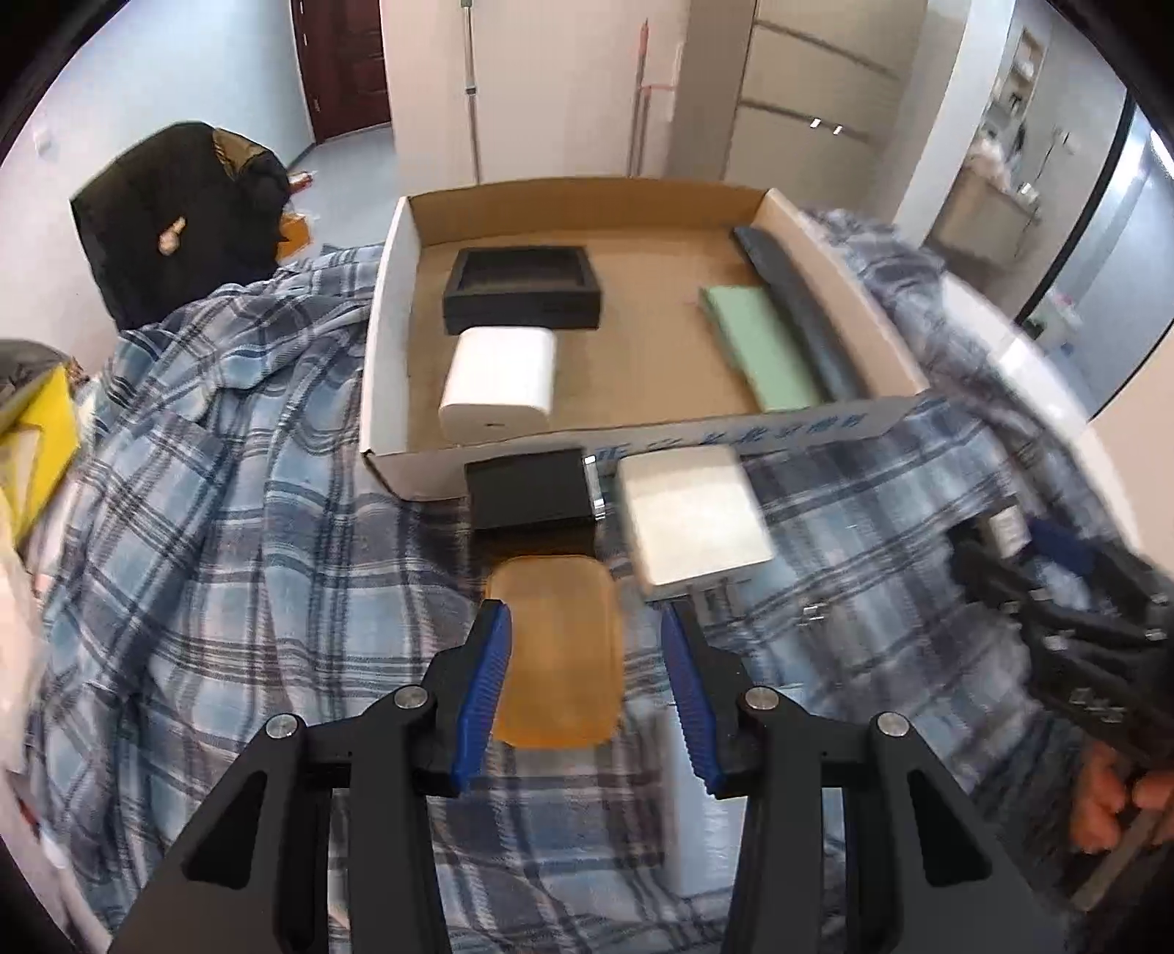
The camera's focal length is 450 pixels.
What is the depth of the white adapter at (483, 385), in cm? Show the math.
Actual span ≈ 4.1 cm
Endpoints: (444, 385), (553, 387)
Apparent span = √((553 - 444)² + (387 - 385)²) = 109 px
Distance from the camera = focal length · actual span / apparent span = 450 · 4.1 / 109 = 16.9 cm
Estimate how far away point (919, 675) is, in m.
0.140
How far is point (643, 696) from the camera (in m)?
0.135
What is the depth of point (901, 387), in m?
0.177
